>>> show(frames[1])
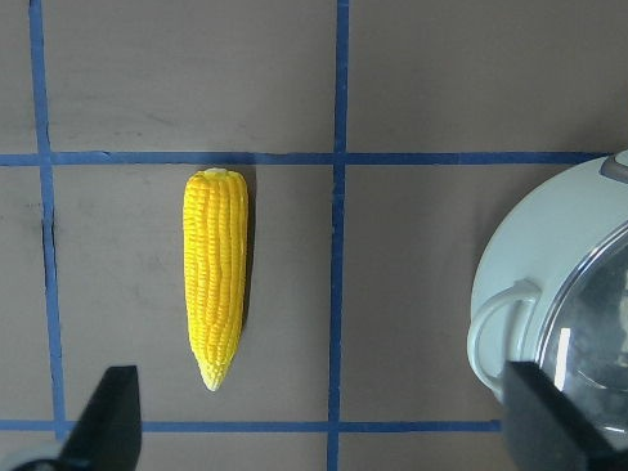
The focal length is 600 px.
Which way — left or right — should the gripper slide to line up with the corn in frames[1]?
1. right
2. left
2
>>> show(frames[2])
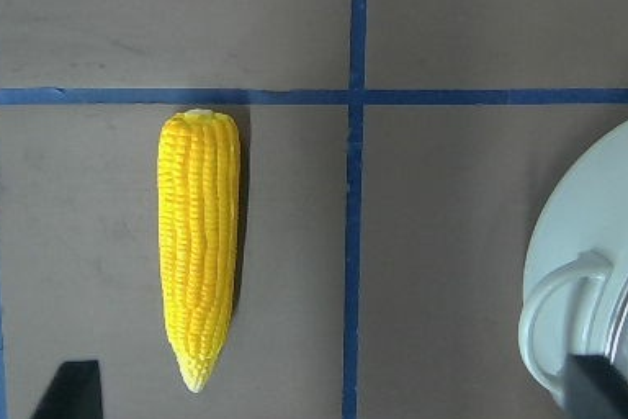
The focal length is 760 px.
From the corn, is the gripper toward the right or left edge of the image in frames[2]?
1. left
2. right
2
